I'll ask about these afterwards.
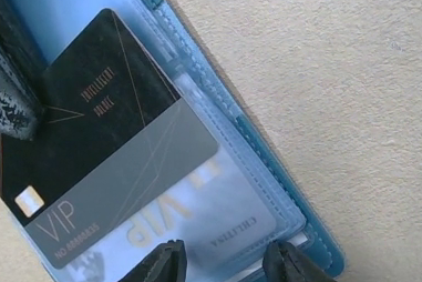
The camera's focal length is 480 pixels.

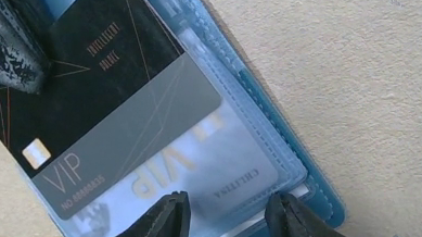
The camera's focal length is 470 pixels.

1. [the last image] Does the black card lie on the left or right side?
left
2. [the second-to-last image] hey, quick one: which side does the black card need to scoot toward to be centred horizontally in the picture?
right
